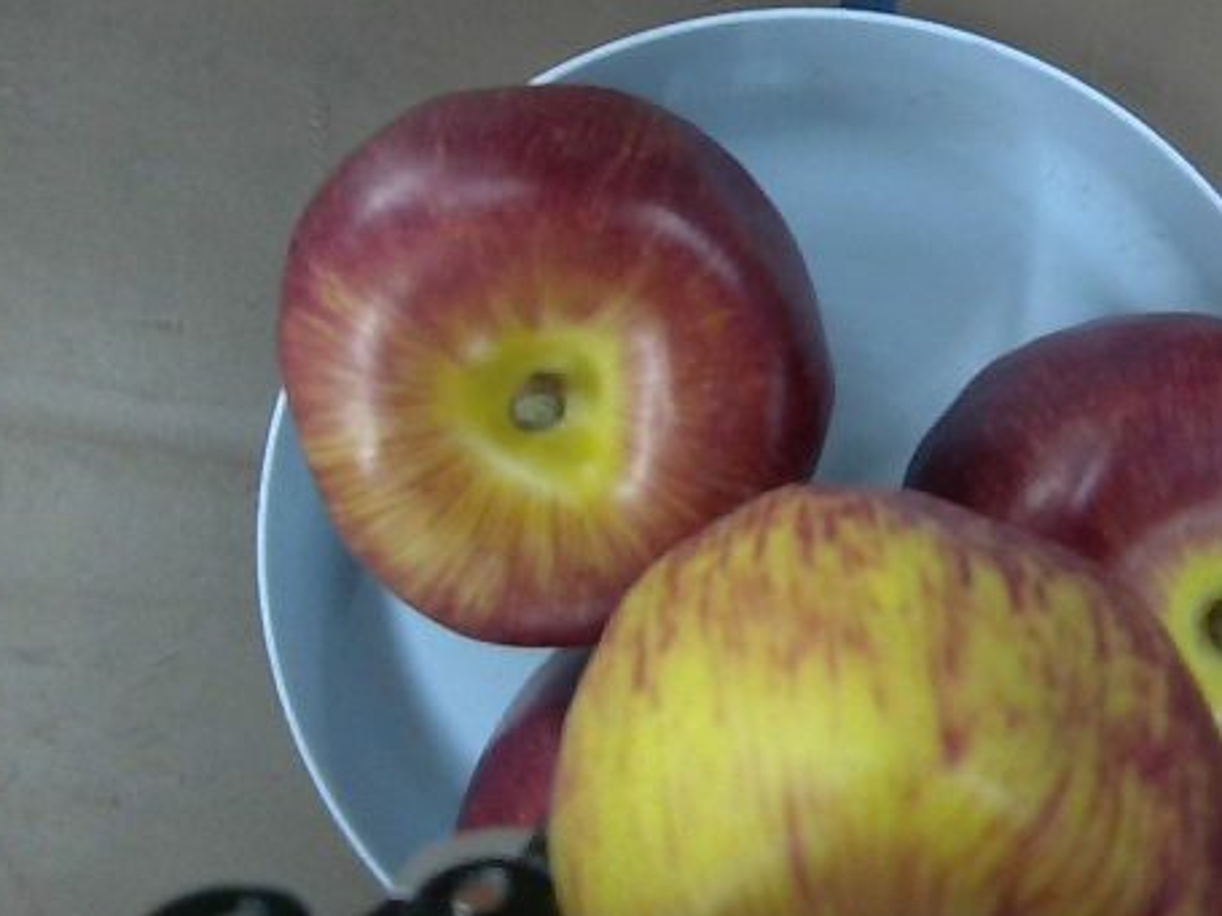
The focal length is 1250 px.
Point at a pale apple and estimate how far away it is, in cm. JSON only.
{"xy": [868, 715], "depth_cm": 10.3}
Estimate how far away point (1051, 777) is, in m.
0.103
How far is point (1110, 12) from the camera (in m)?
0.222
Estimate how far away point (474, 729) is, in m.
0.224
